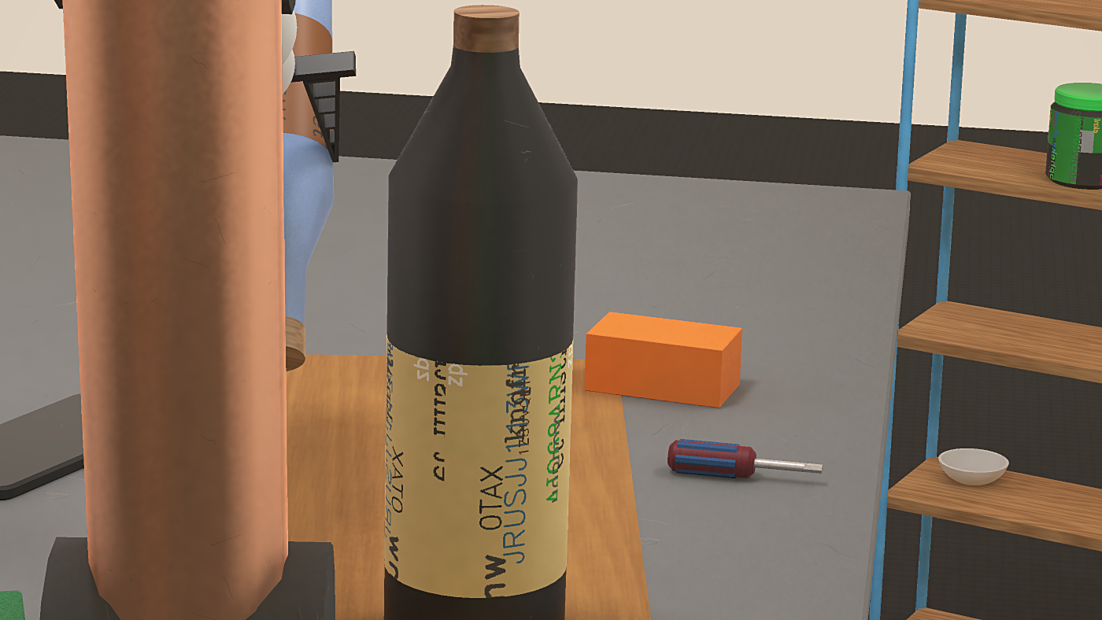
[request] Depth estimate for the bottle at pixel [479, 344], please. No need to be exact. Don't use digits.
[reply] One hundred thirty-eight centimetres
[request] how far between the screwdriver at pixel [725, 459] and the bottle at pixel [479, 344]
No need to be exact. Don't use digits.
[reply] Thirty-four centimetres
[request] Tell me which of the surface at [90, 223] and the screwdriver at pixel [725, 459] sits nearer to the lens.
[reply] The surface at [90, 223]
[request] Distance between the surface at [101, 187] and the block at pixel [663, 359] please
No need to be exact. Don't use digits.
[reply] Seventy-nine centimetres
[request] What's the depth of the block at pixel [663, 359] in this frame? No need to be exact. Don't use digits.
[reply] One hundred eighty-one centimetres
[request] Estimate the distance from the camera to the surface at [101, 187]. No need to be exact. Don't use digits.
[reply] One hundred five centimetres
